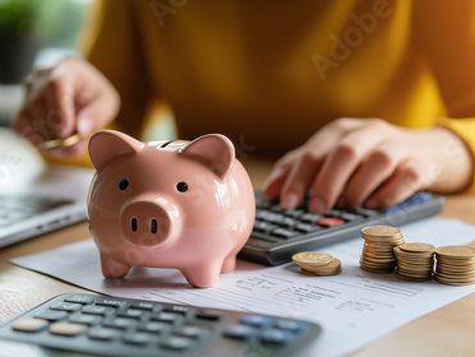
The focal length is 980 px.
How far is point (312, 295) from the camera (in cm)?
63.2
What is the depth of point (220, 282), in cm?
65.7
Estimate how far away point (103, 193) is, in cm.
63.9
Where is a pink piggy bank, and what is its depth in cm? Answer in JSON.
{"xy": [168, 205], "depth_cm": 61.5}
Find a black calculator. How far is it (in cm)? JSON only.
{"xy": [322, 228], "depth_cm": 72.3}
